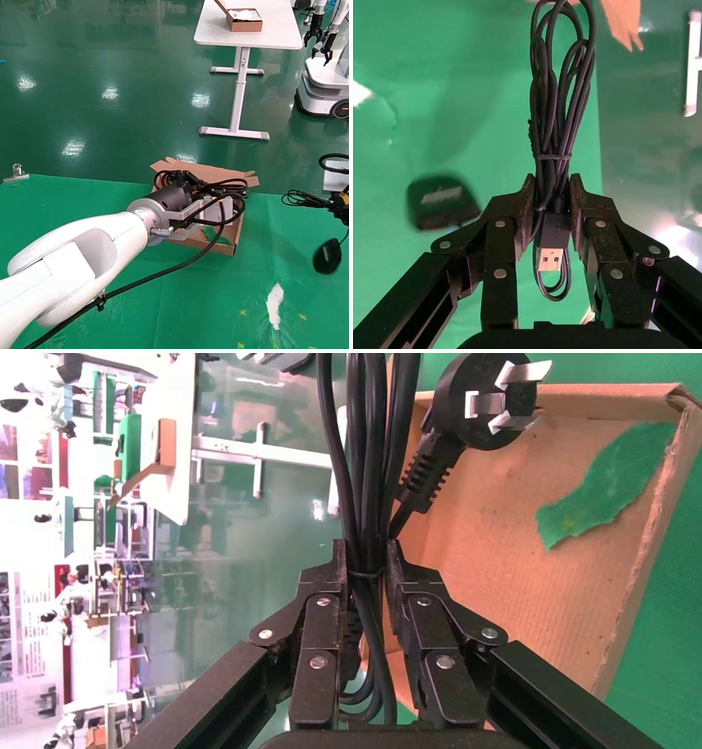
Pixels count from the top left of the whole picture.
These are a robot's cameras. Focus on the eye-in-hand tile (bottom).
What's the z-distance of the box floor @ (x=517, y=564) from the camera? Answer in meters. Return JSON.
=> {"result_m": 0.296}
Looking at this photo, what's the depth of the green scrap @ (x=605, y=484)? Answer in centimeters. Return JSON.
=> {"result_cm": 24.2}
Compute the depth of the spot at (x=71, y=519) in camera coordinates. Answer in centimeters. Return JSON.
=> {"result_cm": 337.4}
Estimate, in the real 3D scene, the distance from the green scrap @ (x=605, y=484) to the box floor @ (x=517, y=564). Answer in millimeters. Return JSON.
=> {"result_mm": 82}
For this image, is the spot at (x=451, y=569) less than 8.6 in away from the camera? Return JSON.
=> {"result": false}
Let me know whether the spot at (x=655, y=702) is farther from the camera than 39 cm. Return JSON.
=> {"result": false}
